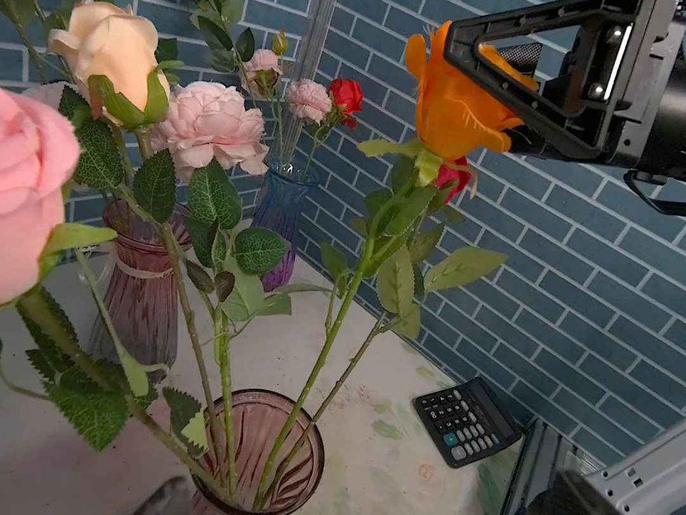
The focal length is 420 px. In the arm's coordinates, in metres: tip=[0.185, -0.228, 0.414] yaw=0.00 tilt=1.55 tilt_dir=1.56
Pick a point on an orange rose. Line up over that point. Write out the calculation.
Orange rose: pixel (455, 106)
Spot straight below the gripper: below the image
Error right in the image ≈ 0.024 m
Error up in the image ≈ 0.153 m
Image right, in the arm's axes = (cos(yaw), sin(yaw)) = (cos(0.00), sin(0.00)) = (1.000, 0.000)
Image up, in the arm's axes = (-sin(yaw), cos(yaw)) = (0.000, 1.000)
Move = error right * image right + error up * image up = 0.024 * (1.000, 0.000) + 0.153 * (0.000, 1.000) = (0.024, 0.153) m
Goal = tip + move = (0.185, -0.228) + (0.024, 0.153) = (0.209, -0.075) m
Distance to move = sqrt(0.024^2 + 0.153^2) = 0.155 m
Already lined up (within 0.02 m)? 0.155 >= 0.02, so no
